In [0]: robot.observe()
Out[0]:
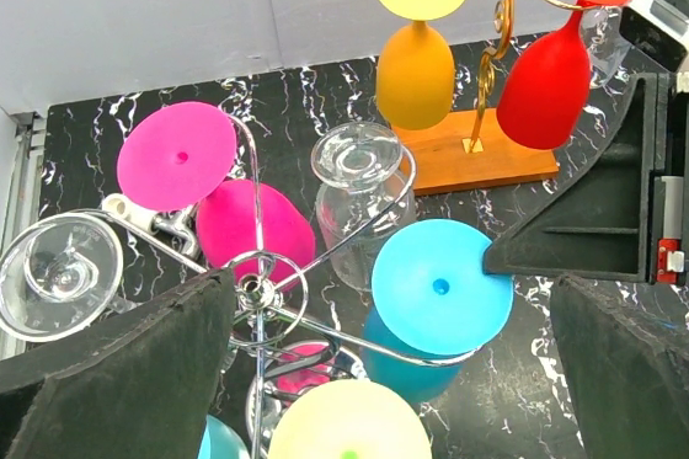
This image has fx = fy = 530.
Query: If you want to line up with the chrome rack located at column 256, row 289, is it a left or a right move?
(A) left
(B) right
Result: (A)
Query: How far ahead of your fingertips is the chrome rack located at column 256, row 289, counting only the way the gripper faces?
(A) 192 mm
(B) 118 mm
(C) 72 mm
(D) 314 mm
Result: (C)
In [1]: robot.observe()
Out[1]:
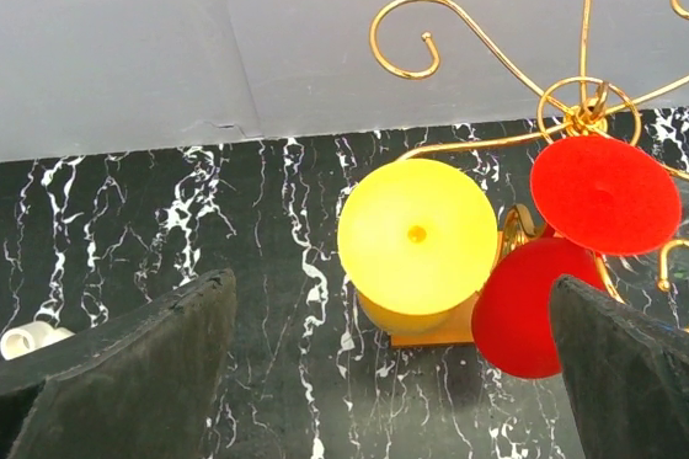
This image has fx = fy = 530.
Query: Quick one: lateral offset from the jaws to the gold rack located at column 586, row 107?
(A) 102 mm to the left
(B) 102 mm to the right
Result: (B)
